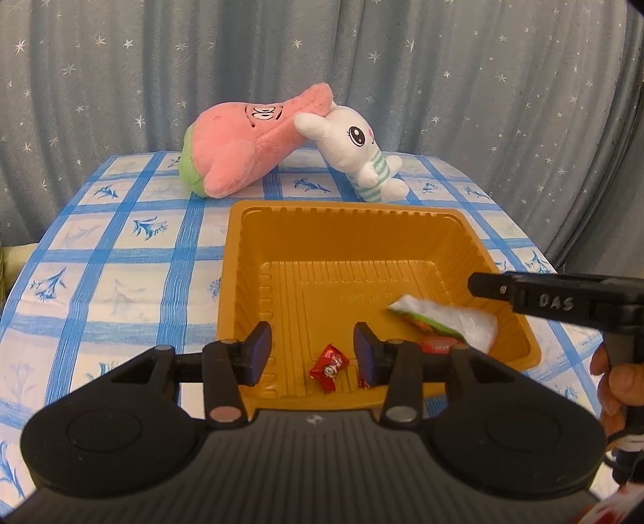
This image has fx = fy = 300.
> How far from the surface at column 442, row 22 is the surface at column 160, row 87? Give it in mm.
648 mm
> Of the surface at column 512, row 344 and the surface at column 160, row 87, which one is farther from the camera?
the surface at column 160, row 87
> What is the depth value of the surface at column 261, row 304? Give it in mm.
289 mm
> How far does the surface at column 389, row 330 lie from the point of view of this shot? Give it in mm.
284 mm
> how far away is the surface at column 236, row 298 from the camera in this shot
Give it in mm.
217 mm
